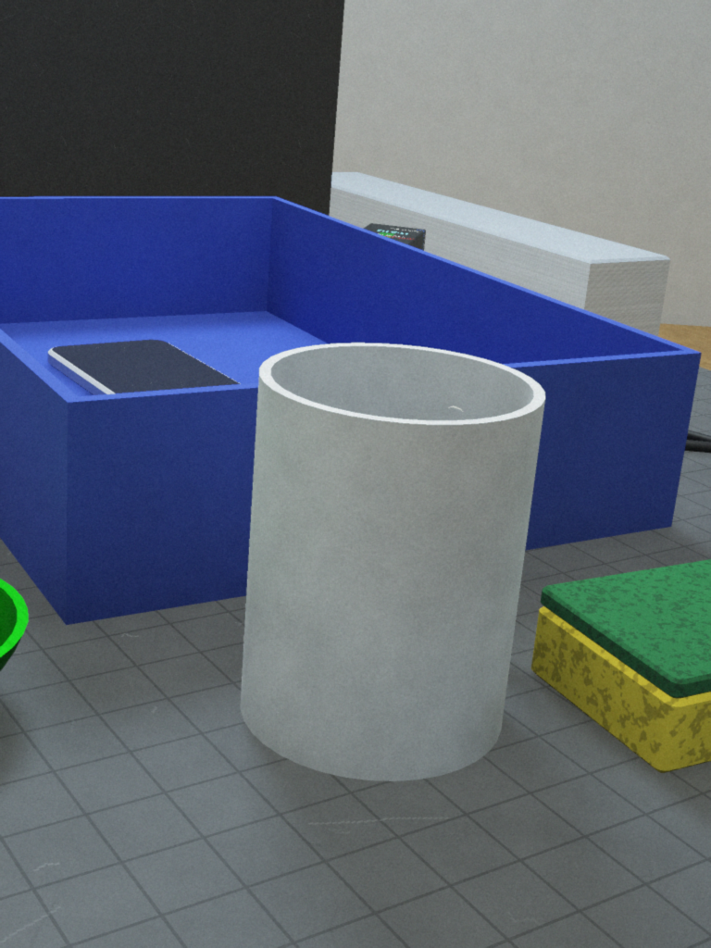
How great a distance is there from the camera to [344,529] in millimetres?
335

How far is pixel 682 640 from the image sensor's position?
0.384m

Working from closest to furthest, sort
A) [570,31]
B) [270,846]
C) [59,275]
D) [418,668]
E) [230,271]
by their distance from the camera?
1. [270,846]
2. [418,668]
3. [59,275]
4. [230,271]
5. [570,31]

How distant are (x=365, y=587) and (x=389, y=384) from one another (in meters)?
0.081

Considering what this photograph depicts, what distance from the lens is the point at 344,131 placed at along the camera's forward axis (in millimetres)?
3913

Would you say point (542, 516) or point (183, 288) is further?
point (183, 288)

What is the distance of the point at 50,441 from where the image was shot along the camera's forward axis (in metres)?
0.422

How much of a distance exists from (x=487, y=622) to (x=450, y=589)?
0.062 ft

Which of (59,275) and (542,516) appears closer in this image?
(542,516)

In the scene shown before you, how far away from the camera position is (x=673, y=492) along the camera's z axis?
54.9cm

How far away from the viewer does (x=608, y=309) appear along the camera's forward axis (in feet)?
5.805

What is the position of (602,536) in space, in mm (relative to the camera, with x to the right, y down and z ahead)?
(100, 25, 537)

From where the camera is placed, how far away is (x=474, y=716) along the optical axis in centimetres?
36.3

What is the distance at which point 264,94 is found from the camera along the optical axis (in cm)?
109.5

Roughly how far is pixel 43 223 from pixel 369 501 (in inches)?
19.39

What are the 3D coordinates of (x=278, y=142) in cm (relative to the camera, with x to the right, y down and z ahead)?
(-6.5, -27.9, 111.6)

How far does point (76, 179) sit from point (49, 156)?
2.7 centimetres
